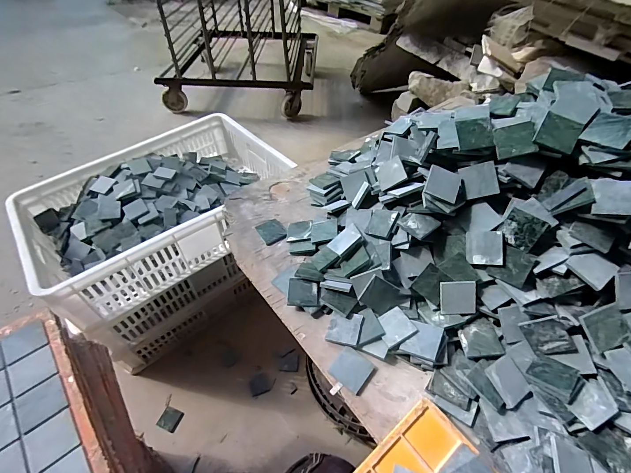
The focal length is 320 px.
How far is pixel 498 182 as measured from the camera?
0.46 meters

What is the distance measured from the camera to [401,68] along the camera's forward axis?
6.009 feet

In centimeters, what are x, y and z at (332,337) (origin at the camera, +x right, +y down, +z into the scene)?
(2.5, 15.2, 48.0)

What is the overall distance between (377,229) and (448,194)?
0.403ft

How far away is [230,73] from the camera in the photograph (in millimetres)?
2003

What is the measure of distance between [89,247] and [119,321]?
0.646 feet

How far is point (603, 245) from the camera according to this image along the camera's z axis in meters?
0.41

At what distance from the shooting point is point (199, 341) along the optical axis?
96.9 cm

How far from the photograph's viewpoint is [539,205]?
17.33 inches

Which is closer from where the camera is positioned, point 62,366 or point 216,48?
point 62,366

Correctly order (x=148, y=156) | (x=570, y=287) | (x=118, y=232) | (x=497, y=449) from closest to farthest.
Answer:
(x=497, y=449) < (x=570, y=287) < (x=118, y=232) < (x=148, y=156)

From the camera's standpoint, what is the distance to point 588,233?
415 millimetres

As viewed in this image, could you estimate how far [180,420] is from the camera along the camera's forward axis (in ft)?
2.80

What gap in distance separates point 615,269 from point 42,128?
1944 mm

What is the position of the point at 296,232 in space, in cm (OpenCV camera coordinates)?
(-3.8, -0.7, 62.5)

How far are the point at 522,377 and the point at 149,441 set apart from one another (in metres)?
0.86

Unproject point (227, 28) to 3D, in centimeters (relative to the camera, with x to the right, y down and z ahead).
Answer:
(-50.9, -120.1, 182.9)

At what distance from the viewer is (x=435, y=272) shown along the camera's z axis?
19.26 inches

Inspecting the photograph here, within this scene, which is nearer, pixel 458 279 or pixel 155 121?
pixel 458 279

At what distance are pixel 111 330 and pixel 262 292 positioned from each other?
433 mm

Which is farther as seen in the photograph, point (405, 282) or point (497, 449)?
point (405, 282)

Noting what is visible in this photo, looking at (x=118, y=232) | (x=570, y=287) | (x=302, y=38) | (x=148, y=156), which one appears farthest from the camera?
(x=302, y=38)

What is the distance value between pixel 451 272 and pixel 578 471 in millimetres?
259
